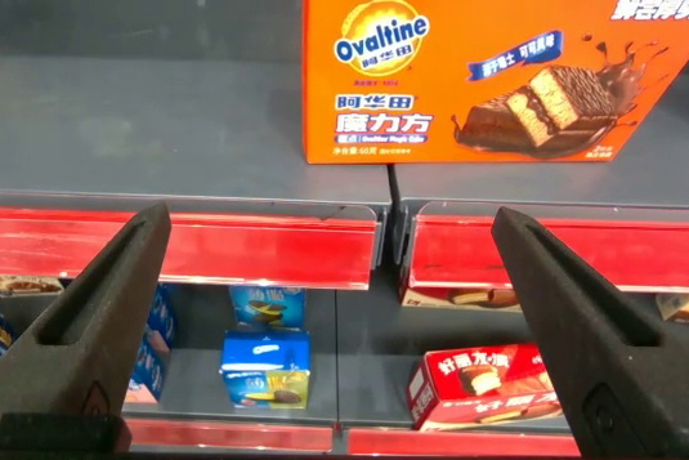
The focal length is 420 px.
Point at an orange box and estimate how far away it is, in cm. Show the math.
Pixel: (491, 79)
Edge pixels: (304, 81), (670, 81)
Span in pixels = 670 - 304 = 366 px
Actual span ≈ 17.2 cm
Depth = focal length * actual span / span in pixels = 420 * 17.2 / 366 = 19.7 cm
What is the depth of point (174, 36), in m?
0.321
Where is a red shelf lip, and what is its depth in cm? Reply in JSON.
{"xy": [231, 249], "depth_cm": 22.2}
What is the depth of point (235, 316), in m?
0.633
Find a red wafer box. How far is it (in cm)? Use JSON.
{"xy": [482, 385], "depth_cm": 46.1}
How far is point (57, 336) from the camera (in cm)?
7.8
